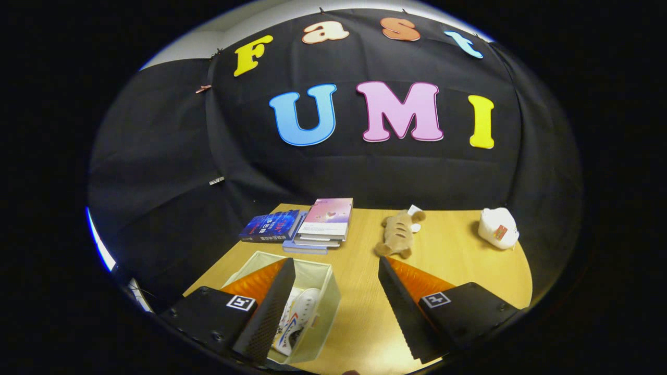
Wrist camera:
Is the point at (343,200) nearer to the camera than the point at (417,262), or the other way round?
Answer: point at (417,262)
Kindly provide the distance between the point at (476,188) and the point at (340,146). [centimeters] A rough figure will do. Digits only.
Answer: 71
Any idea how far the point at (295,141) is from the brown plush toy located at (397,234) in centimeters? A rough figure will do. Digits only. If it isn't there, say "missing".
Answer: 66
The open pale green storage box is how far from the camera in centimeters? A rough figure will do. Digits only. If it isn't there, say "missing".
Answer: 26
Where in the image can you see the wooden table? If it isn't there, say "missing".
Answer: (458,255)
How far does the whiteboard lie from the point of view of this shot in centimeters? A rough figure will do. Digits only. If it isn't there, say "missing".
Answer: missing
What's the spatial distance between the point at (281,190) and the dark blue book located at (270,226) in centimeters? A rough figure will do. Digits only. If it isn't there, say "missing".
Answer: 37
